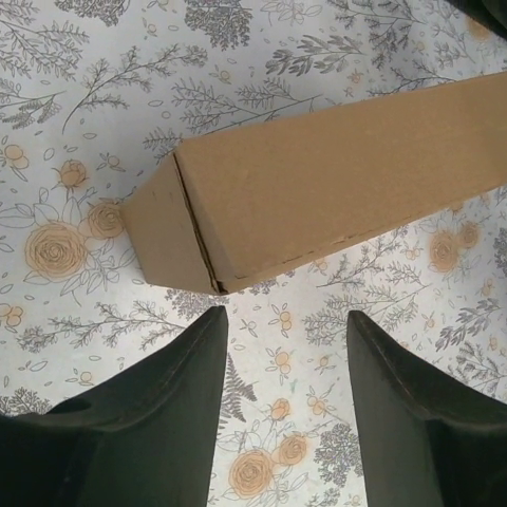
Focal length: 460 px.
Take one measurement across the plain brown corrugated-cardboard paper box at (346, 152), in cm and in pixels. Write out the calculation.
Physical span: about 5.9 cm
Opposite edges: (329, 108), (378, 233)
Apparent span = sqrt((378 - 329)^2 + (233 - 108)^2) = 134 px
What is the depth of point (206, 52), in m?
0.368
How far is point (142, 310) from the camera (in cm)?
34.4
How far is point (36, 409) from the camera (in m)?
0.312
